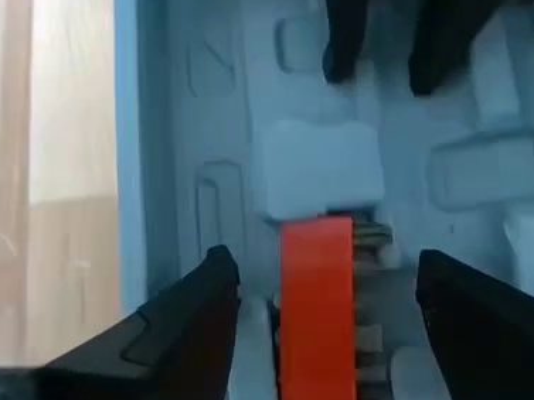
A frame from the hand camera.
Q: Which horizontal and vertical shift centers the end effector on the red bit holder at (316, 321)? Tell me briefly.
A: 0.5 centimeters left and 0.8 centimeters down in the tool frame.
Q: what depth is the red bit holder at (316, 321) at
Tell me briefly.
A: 10.5 centimeters.
